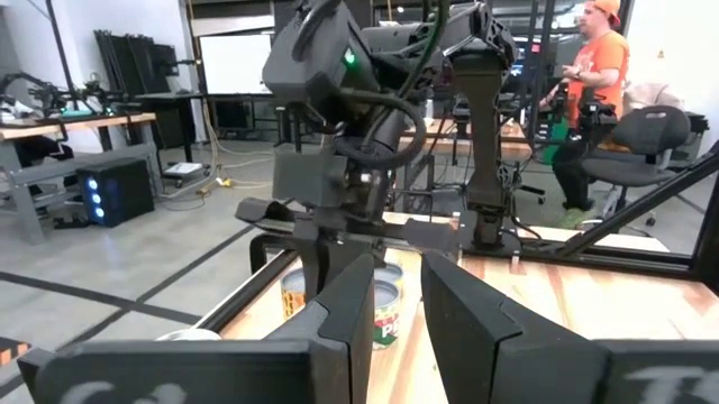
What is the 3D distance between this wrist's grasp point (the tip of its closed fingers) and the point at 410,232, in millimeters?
147

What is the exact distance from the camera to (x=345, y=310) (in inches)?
2.72

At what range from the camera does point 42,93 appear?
297.5 cm

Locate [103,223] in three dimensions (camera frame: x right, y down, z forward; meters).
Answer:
(-2.135, 0.154, 2.970)

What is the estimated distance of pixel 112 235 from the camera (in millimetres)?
2850

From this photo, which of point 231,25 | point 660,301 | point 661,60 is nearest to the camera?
point 660,301

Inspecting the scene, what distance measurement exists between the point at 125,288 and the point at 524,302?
2.310 metres

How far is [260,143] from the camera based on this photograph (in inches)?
218.64

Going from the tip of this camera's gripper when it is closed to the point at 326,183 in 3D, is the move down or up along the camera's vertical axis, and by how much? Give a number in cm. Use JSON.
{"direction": "up", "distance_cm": 3.3}

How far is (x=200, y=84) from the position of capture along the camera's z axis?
4.518 meters

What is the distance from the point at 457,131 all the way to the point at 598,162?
44.92 inches

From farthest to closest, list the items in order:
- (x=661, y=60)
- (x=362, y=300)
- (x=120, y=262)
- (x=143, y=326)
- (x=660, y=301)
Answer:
(x=661, y=60), (x=120, y=262), (x=143, y=326), (x=660, y=301), (x=362, y=300)

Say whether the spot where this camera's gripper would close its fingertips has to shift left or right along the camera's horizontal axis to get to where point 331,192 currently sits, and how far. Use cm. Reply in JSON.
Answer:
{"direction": "left", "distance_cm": 3.0}

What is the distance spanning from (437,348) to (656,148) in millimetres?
2893

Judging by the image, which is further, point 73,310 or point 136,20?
point 136,20

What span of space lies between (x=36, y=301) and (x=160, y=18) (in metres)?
3.919

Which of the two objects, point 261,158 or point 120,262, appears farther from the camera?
point 261,158

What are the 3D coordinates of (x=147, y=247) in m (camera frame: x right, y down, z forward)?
(-1.584, 0.311, 2.659)

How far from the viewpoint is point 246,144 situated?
556.7 cm

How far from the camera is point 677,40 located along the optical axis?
10.818 ft

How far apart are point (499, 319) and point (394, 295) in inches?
14.56

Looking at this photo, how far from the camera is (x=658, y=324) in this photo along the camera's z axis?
20.66 inches

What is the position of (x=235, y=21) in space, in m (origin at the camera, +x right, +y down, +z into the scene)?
(-1.718, -2.471, 4.862)

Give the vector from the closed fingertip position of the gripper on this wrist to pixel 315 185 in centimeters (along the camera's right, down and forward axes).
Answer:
(-4.1, -3.2, 12.4)

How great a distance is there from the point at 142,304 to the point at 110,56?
3.296m

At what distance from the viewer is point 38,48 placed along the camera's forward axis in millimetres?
3743

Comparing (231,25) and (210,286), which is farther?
(231,25)
